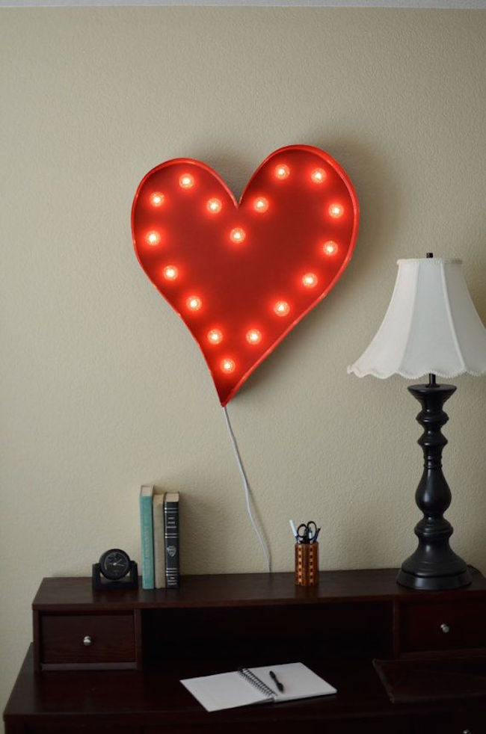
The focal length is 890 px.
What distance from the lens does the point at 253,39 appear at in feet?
7.83

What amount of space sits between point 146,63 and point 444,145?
0.84 m

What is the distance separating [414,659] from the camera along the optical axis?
2.20 m

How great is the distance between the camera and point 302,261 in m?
2.37

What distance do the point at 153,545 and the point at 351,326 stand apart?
0.79 meters

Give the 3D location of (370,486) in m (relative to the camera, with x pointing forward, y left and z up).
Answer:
(2.47, -0.35, -0.33)

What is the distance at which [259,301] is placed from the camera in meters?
2.38

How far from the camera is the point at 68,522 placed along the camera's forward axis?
7.96 feet

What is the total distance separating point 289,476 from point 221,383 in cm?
33

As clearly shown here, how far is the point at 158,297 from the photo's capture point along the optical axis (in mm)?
2402

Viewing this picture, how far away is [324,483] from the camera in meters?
2.46

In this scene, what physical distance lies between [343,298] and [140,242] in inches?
22.5

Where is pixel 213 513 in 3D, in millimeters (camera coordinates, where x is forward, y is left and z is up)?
(2451, 81, -403)

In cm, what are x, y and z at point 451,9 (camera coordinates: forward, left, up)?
(242, -57, 97)

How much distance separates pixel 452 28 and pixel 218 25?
64 centimetres

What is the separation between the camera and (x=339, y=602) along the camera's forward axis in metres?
2.20

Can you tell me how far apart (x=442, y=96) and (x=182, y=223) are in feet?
2.61

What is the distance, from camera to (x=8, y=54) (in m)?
2.35
